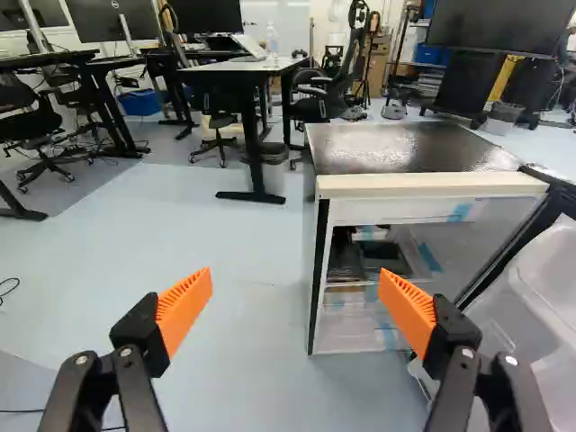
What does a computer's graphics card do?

It produces the images that are shown on the screen.

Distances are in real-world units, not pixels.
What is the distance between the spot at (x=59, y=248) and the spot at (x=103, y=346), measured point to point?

797 millimeters

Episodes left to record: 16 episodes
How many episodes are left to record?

16 episodes

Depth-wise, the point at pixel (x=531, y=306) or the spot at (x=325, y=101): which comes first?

the point at pixel (x=531, y=306)

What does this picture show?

It shows a gripper's view of a workspace with desks, office chairs, monitors and a low white unit with a dark top.

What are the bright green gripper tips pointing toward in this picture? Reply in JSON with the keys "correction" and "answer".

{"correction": "The gripper tips are orange, not green.", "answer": "They point forward into the room, toward the desks and the low white unit."}

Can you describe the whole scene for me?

The photo shows a bright indoor workspace with a pale floor, dark-legged desks, office chairs and several monitors. On the right is a low white cabinet-like unit with a dark, shiny top and some items visible inside. Two gripper fingers with orange tips reach in from the bottom of the view.

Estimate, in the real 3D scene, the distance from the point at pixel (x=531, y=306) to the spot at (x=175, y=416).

956 millimeters

